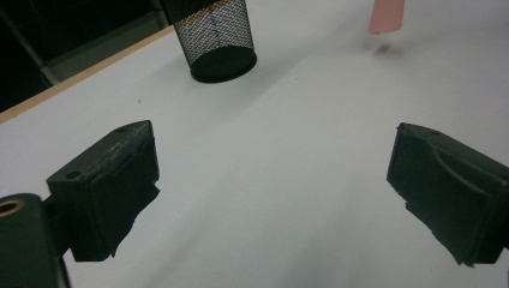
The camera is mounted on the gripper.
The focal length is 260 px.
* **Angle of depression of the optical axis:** 43°
